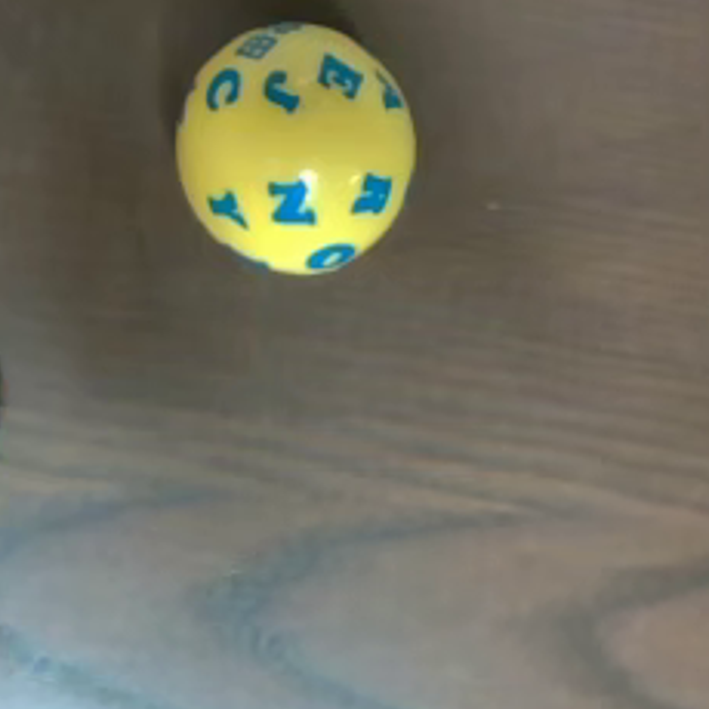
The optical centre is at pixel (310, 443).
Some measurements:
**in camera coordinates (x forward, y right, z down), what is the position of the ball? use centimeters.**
(24.7, -0.5, -7.6)

